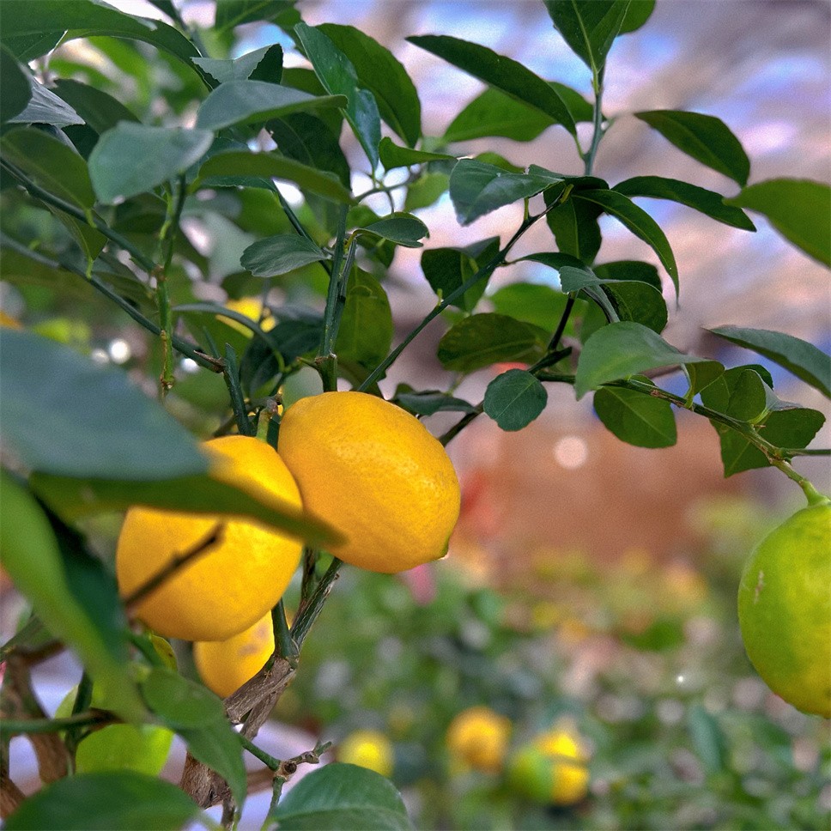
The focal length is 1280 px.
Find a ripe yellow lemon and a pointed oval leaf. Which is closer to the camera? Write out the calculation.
Ripe yellow lemon: at (224, 565), depth ≈ 41.8 cm
Pointed oval leaf: at (702, 140), depth ≈ 52.4 cm
Compare the depths: 41.8 < 52.4
Closer: ripe yellow lemon
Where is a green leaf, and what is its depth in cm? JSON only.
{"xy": [500, 74], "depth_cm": 51.0}
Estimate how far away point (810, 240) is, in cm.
40.2
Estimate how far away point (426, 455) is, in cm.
47.3
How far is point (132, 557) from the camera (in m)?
0.417
